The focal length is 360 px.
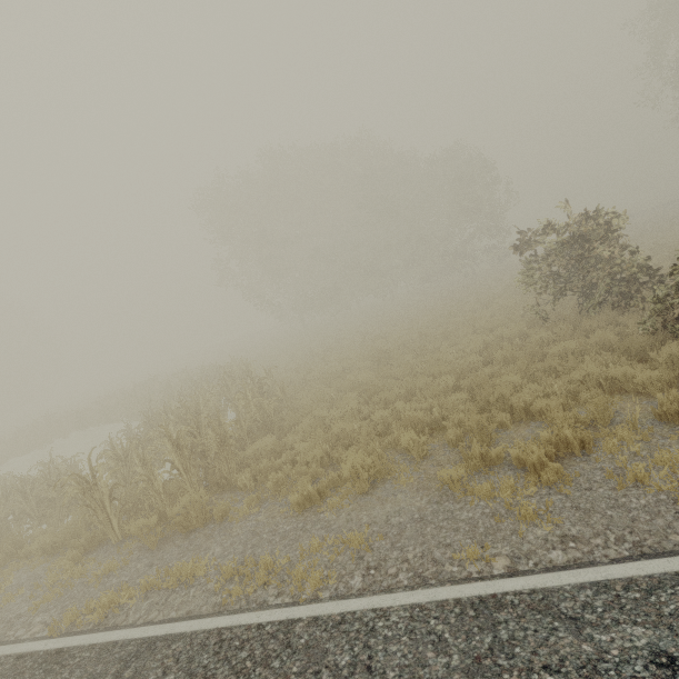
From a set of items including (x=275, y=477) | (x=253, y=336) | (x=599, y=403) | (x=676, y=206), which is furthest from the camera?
(x=253, y=336)

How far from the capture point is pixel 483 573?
13.0ft

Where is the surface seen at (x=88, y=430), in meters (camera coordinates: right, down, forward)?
(-17.49, 6.30, 25.02)

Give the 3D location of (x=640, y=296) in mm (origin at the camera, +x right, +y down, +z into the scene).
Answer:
(7998, -1170, 9347)

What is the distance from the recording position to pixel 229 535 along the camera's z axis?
642 cm

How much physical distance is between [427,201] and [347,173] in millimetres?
8344

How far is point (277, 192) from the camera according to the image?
3324 cm

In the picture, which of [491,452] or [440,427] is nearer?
[491,452]

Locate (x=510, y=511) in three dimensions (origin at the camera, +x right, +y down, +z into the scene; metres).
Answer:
(2.29, 2.30, 4.76)

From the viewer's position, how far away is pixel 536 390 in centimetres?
780

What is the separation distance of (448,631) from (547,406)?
4480mm

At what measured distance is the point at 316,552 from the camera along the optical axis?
5.25m

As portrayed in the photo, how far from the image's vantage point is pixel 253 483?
25.4 ft

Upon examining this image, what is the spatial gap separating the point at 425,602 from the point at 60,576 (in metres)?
7.12

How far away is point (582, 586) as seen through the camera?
3.36 metres

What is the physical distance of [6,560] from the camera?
27.2 ft

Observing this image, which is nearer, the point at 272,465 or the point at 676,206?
the point at 272,465

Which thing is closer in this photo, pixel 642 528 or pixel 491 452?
pixel 642 528

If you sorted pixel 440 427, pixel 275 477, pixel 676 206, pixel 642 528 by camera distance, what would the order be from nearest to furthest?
pixel 642 528, pixel 275 477, pixel 440 427, pixel 676 206

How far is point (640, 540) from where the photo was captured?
3735 millimetres

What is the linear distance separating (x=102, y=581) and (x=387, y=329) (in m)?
16.6
